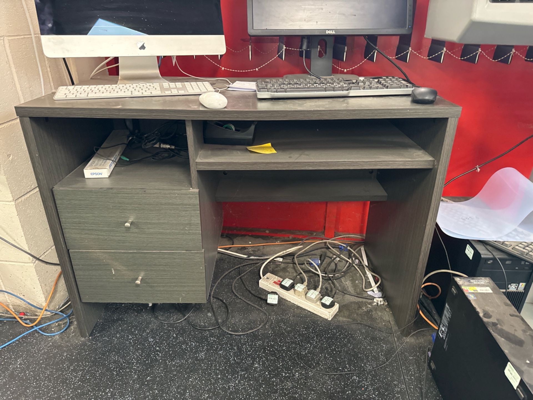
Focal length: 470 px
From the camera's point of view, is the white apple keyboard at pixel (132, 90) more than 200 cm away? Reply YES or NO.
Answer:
NO.
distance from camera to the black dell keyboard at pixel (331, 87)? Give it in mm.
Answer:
Roughly 1279 mm from the viewpoint.
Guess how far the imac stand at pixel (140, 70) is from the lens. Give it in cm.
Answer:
The camera is 142.4 cm from the imac stand at pixel (140, 70).
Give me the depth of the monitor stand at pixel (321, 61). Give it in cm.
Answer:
147.6 cm.
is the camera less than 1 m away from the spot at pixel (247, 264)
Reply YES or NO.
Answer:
NO.
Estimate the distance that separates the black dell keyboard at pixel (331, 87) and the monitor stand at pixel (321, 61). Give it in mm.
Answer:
About 235 mm.
